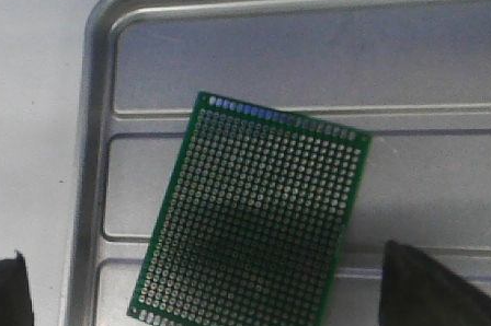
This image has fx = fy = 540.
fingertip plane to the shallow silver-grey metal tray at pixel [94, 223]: 7 centimetres
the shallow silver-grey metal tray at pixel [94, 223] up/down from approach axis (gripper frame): Down: 2 centimetres
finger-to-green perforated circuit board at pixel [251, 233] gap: 6 centimetres
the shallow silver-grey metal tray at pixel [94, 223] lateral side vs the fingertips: Left
